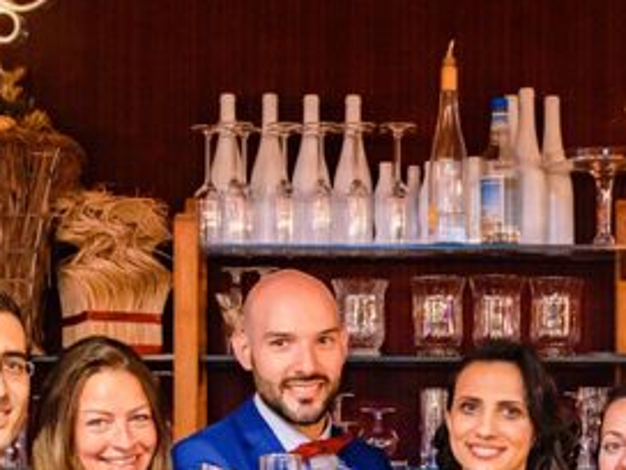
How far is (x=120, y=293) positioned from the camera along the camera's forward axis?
15.0 feet

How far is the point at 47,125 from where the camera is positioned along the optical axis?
471cm

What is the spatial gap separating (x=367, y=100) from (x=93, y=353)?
6.71 feet

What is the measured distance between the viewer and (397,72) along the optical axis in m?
4.99

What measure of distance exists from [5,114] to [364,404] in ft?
4.29

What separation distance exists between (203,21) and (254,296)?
5.46 ft

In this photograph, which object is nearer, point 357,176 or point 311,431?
point 311,431

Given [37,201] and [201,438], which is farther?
[37,201]

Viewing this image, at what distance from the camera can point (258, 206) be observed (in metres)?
4.63

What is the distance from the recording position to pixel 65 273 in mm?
4609

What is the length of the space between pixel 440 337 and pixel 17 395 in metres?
1.83

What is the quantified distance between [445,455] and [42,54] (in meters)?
2.07

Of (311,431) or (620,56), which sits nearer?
(311,431)

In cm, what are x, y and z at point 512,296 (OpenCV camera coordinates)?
(55, 17, 455)

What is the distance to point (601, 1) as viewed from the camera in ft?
16.4

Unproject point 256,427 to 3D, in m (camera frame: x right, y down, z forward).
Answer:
(-0.12, 0.41, 3.48)

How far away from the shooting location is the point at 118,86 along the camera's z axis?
505cm

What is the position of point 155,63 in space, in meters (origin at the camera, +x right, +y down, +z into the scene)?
(-0.47, -0.51, 5.05)

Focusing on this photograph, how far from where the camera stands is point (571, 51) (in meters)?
4.99

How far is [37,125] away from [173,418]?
0.90 meters

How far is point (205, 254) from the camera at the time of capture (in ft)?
15.0
